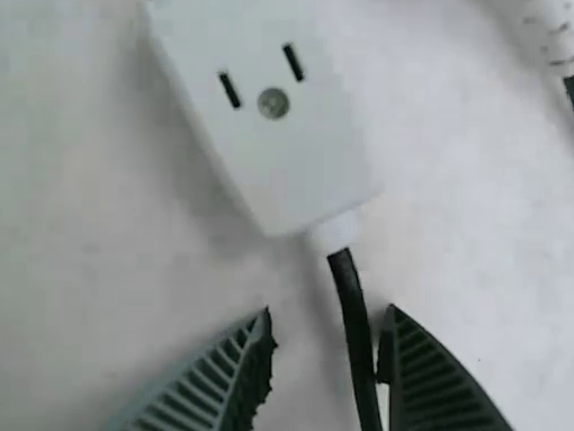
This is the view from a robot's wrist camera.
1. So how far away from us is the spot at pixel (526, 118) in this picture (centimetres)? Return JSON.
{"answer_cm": 11.1}
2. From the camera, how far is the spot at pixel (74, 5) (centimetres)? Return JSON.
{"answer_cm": 9.8}
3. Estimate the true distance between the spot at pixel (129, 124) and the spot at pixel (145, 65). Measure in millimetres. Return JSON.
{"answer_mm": 12}
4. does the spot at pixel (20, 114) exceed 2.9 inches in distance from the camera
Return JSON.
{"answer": true}
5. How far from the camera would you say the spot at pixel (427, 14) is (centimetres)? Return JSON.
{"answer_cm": 10.4}
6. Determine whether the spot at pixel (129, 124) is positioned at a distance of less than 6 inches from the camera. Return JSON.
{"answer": true}
